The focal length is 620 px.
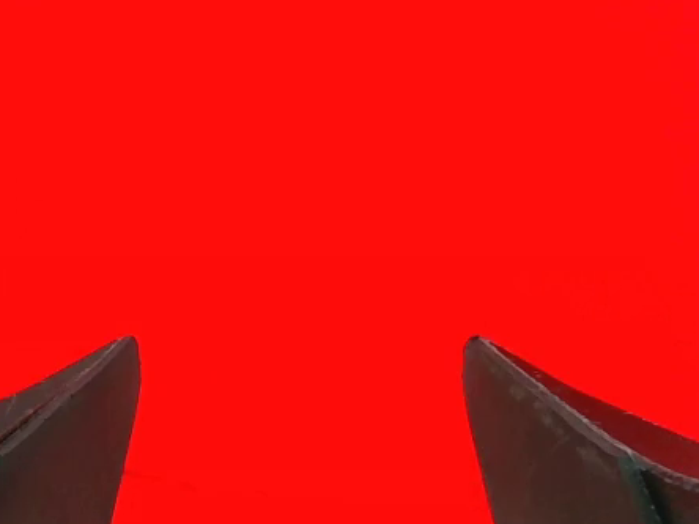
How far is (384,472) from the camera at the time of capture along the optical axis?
0.28 meters

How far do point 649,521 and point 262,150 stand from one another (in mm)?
228

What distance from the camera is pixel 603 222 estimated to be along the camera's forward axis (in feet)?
0.80

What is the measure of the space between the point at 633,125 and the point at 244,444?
8.74 inches

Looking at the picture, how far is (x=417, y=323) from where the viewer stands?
0.27m

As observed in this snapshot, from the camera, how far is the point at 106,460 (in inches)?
4.67

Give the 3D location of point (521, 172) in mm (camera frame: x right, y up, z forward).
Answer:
(67, 35, 246)

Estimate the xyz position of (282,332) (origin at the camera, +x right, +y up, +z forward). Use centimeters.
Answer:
(-3.1, -3.3, 28.7)

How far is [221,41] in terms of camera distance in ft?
0.88

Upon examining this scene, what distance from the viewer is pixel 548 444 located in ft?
0.33

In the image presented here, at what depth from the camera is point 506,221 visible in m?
0.25

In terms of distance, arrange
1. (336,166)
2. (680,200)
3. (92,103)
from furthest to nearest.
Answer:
(92,103) > (336,166) > (680,200)

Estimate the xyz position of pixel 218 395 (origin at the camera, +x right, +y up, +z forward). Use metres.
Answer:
(-0.066, -0.067, 0.304)

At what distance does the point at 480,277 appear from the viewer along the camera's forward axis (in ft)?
0.85

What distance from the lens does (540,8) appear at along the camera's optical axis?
0.23 metres

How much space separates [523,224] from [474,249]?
0.070 feet

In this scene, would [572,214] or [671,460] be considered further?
[572,214]

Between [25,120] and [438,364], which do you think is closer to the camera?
[438,364]

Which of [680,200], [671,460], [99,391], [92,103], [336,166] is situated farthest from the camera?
[92,103]

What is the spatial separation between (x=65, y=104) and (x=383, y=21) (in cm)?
16.1

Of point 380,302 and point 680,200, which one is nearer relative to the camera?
point 680,200

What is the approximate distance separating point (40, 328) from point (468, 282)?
0.23m

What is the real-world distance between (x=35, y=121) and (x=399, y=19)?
18.9 cm
